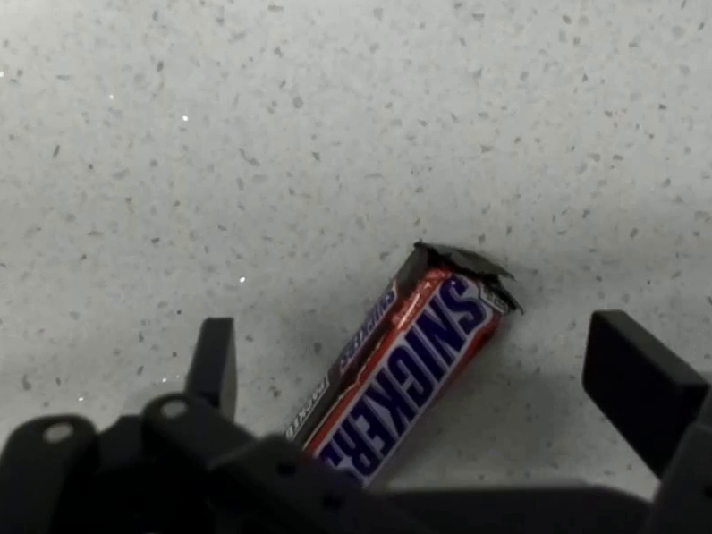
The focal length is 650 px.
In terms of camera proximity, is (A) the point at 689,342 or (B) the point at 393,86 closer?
(B) the point at 393,86

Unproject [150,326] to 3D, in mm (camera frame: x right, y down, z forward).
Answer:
(-65, 19, 202)

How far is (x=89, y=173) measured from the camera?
0.189 metres

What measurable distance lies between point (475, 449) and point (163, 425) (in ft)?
0.470

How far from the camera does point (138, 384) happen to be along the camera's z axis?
0.206 meters

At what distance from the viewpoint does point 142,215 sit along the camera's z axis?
0.636 feet

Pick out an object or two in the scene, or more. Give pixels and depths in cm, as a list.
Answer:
- snack bar [402, 372]: 19.0 cm

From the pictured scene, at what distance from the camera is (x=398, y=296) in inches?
7.52

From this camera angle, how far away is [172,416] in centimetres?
10.7

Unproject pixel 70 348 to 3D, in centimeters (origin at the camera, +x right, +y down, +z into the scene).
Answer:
(-9.1, 2.6, 20.1)

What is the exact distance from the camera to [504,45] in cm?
19.5

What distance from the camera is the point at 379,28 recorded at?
7.48 inches

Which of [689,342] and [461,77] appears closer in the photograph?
[461,77]

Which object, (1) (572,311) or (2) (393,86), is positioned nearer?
(2) (393,86)

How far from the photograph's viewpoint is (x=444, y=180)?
202 millimetres

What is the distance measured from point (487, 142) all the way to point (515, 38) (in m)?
0.031

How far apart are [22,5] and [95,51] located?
2.3cm
